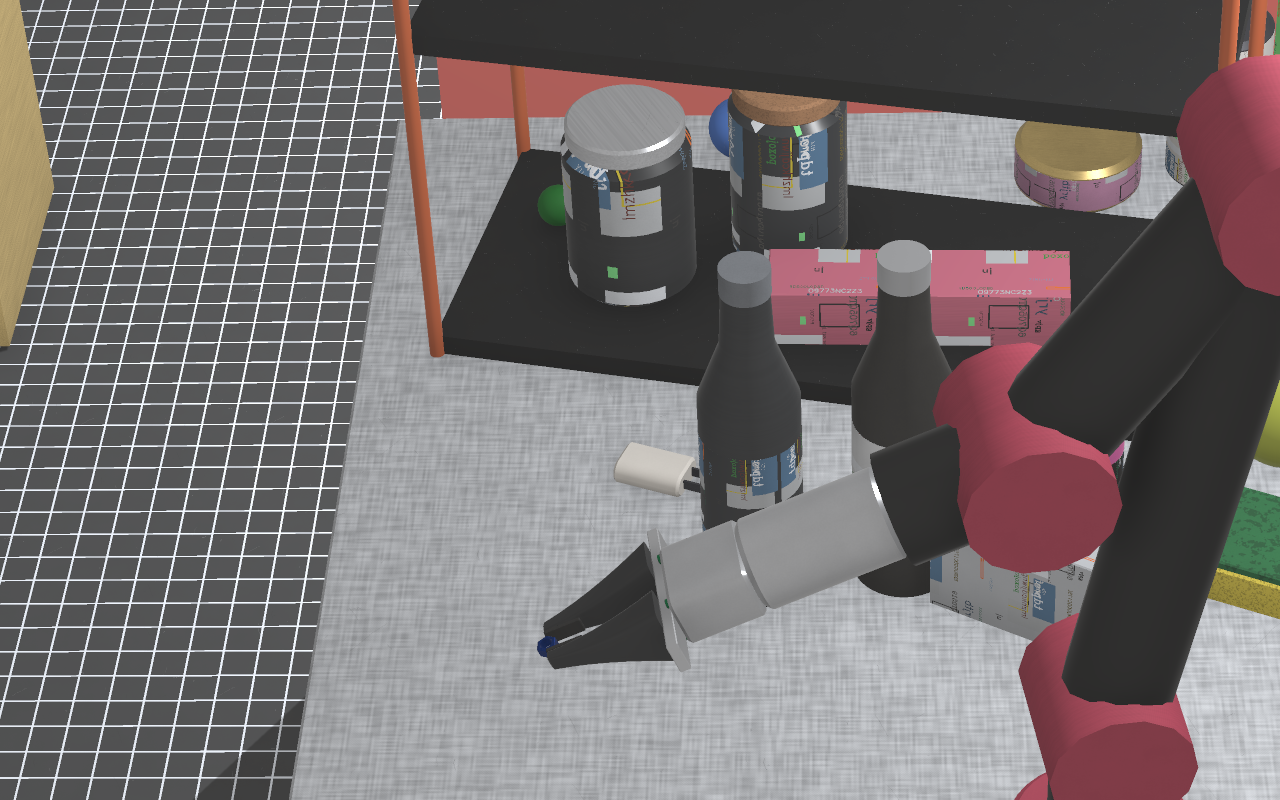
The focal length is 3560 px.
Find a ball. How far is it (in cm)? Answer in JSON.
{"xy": [552, 205], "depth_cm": 235.6}
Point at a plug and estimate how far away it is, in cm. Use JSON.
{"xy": [656, 470], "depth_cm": 217.7}
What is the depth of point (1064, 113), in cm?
205.9
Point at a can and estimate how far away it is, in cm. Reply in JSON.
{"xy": [1076, 165], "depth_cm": 236.6}
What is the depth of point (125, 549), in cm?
317.4
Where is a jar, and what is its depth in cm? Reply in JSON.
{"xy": [628, 195], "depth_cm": 223.9}
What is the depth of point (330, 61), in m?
3.751
